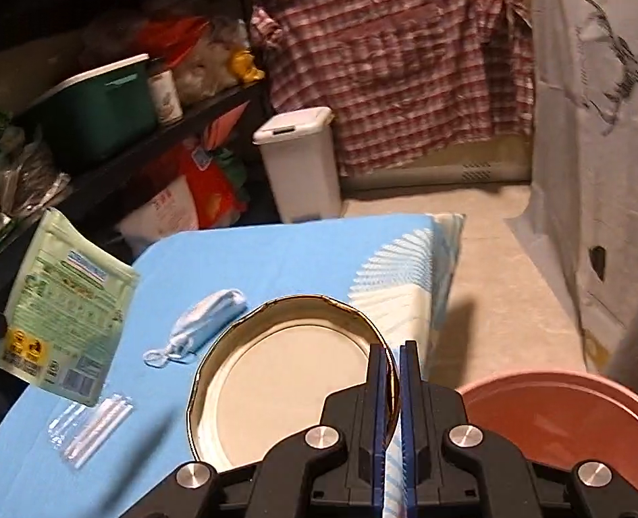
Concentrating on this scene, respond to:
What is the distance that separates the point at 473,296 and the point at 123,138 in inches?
31.52

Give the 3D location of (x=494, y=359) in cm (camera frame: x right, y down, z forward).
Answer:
(32.6, 19.2, 71.6)

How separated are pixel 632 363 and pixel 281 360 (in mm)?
369

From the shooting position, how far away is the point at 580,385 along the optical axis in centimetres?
32.2

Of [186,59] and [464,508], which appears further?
[186,59]

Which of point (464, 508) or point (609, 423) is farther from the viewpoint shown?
point (609, 423)

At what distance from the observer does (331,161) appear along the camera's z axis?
4.093 ft

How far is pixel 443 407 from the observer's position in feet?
0.29

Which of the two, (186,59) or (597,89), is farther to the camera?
(186,59)

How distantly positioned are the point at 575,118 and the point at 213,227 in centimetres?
86.6

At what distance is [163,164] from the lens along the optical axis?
91.0cm

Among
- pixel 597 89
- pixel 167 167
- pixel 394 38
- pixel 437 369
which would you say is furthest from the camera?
pixel 394 38

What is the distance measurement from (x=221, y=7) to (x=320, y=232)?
982 millimetres

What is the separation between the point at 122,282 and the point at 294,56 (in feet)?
3.52

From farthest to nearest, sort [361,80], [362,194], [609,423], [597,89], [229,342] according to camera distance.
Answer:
[362,194], [361,80], [597,89], [609,423], [229,342]

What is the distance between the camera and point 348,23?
3.533 ft

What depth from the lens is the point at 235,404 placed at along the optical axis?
0.14m

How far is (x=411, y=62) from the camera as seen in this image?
109.6 centimetres

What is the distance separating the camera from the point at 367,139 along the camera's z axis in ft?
4.09

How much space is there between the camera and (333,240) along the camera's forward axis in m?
0.57

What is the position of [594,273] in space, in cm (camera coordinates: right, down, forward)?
(42.5, 2.3, 54.3)

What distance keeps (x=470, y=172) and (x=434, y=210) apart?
20.7 cm

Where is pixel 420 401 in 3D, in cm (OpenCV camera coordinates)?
(2.3, 3.3, 9.0)
